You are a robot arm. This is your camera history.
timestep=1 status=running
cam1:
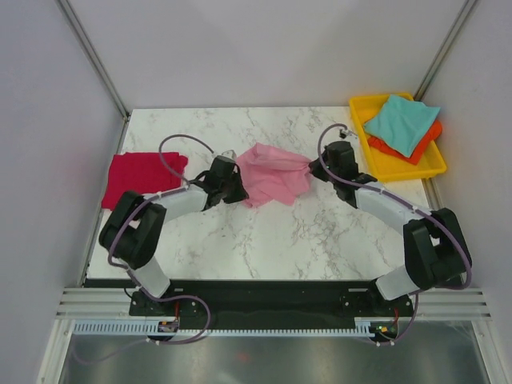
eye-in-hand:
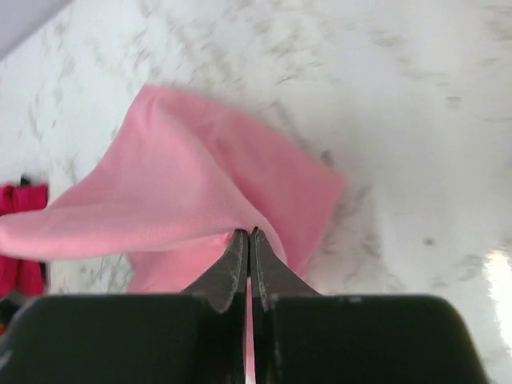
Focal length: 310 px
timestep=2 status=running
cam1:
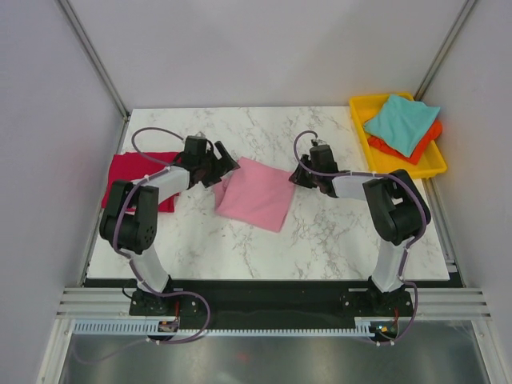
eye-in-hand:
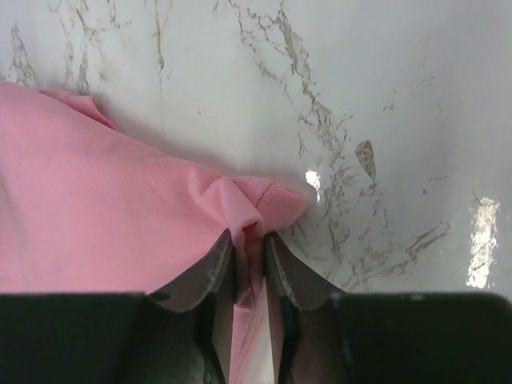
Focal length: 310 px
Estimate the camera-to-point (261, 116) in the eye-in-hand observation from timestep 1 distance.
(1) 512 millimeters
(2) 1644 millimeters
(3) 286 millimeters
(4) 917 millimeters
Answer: 3
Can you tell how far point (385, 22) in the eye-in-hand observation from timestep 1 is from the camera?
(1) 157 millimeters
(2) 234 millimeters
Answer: 2
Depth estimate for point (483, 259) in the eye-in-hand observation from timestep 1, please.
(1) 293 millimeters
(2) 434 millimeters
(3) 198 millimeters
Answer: 3
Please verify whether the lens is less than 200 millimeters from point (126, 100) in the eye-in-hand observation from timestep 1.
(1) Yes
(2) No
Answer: 2
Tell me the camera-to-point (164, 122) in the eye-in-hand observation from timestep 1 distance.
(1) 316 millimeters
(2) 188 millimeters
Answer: 1
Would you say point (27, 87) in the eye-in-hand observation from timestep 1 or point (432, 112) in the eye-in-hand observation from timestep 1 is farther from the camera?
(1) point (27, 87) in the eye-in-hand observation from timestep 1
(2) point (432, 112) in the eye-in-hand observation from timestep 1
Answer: 1
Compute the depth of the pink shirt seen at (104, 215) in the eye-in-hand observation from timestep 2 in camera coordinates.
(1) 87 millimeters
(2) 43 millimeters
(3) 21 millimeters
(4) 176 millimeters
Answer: 4
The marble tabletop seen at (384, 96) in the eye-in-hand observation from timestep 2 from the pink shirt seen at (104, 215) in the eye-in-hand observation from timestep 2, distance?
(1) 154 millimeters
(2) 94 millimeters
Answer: 1
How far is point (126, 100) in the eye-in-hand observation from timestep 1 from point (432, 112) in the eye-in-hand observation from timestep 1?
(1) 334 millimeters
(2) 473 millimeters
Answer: 1
